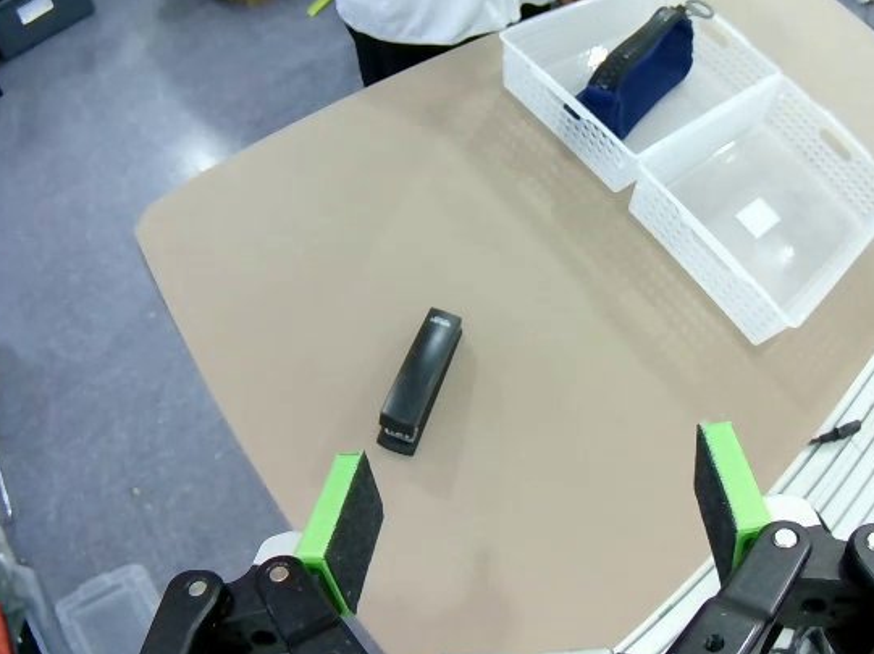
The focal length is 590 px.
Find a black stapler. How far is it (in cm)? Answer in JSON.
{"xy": [420, 378], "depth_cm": 44.6}
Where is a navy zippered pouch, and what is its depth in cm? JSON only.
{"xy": [640, 55], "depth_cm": 57.3}
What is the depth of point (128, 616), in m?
1.08
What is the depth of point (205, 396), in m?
1.37
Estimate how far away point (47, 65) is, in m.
1.93
